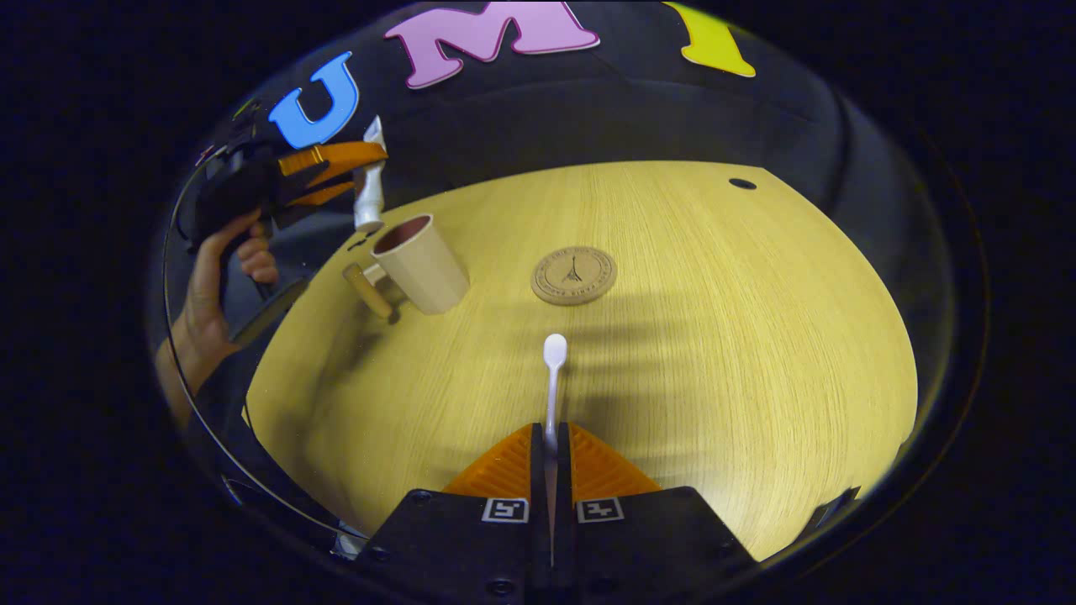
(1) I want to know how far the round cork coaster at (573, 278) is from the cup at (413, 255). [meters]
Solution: 0.157 meters
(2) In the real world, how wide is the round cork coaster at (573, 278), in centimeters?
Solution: 8.5 centimeters
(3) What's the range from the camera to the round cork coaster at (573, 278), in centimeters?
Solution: 26.0 centimeters
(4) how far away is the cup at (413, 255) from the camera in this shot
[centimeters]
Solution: 22.9 centimeters
